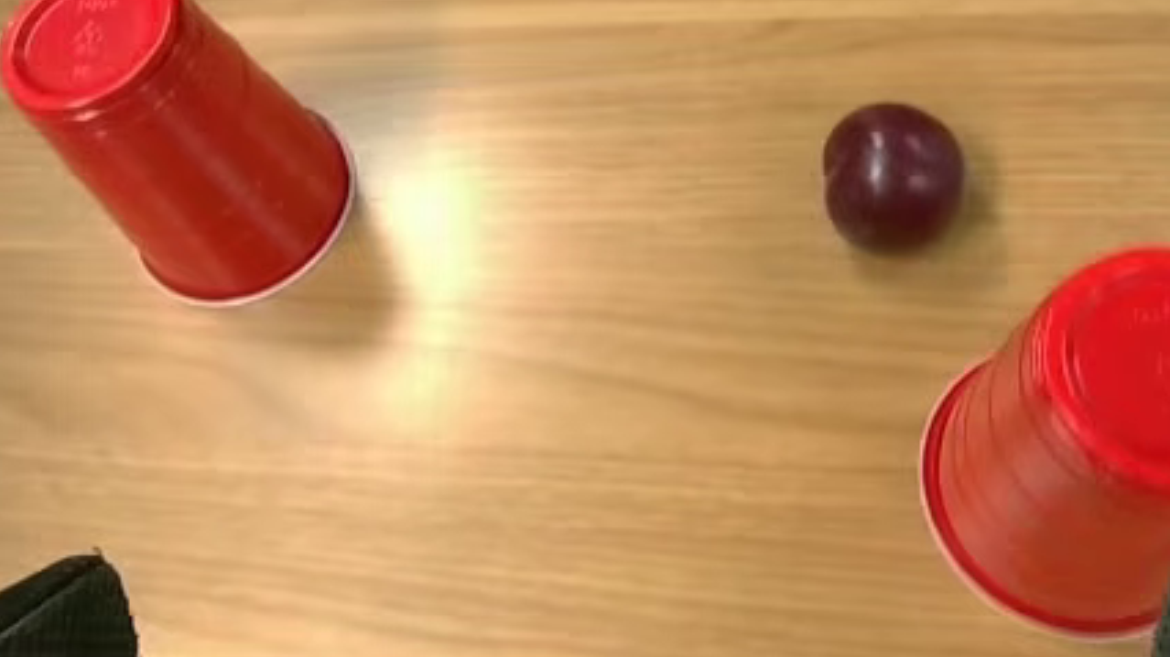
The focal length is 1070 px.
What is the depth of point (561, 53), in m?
0.458
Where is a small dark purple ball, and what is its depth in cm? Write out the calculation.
Location: (896, 174)
Opposite edges: (893, 103), (893, 254)
Span in pixels = 254 − 103 = 151 px
Real span ≈ 5.3 cm
Distance from the camera = focal length × real span ÷ span in pixels = 1070 × 5.3 ÷ 151 = 37.6 cm
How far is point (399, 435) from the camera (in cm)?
38.9
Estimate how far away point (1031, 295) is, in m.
0.380
